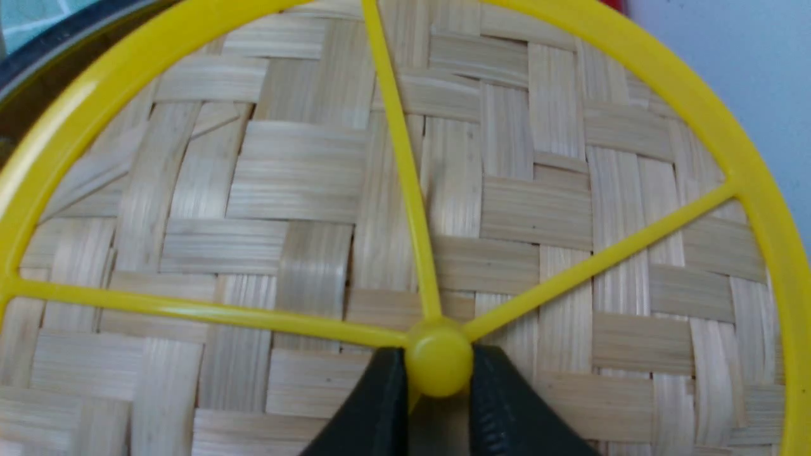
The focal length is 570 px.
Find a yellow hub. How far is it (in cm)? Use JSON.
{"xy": [438, 346], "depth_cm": 11.3}
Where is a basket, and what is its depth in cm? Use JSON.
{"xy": [313, 189], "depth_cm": 13.9}
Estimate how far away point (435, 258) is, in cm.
13.8
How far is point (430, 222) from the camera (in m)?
0.139
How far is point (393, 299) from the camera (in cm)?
13.5
